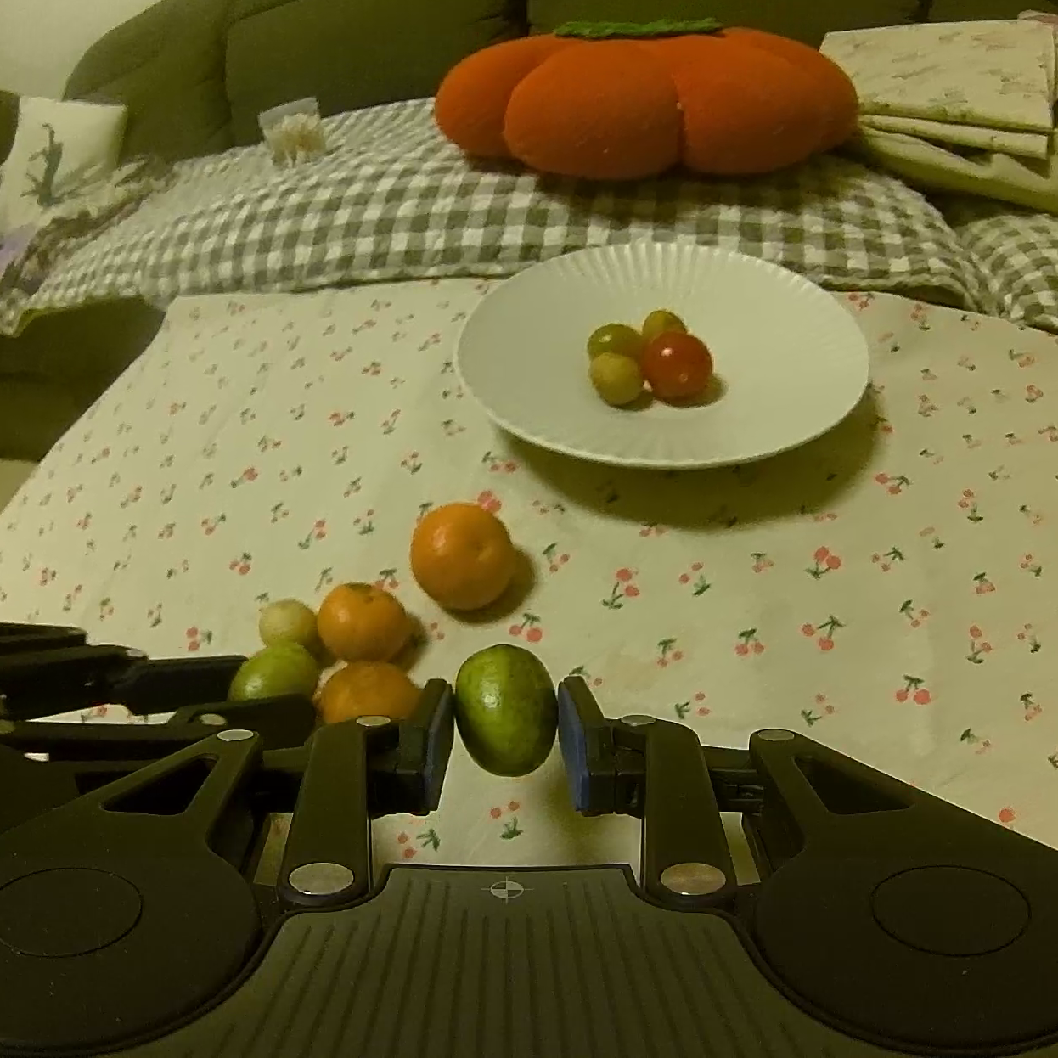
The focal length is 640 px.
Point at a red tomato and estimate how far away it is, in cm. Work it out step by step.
Location: (675, 364)
Edges: (660, 334), (695, 399)
Size in the image = √((695 - 660)² + (399 - 334)²) = 74 px
Physical size ≈ 3.7 cm
Distance from the camera = focal length · physical size / size in the image = 640 · 3.7 / 74 = 32.0 cm
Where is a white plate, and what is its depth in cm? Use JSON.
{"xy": [542, 396], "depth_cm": 30.9}
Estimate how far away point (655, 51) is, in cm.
35.3
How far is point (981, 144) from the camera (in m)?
0.356
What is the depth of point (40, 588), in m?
0.313
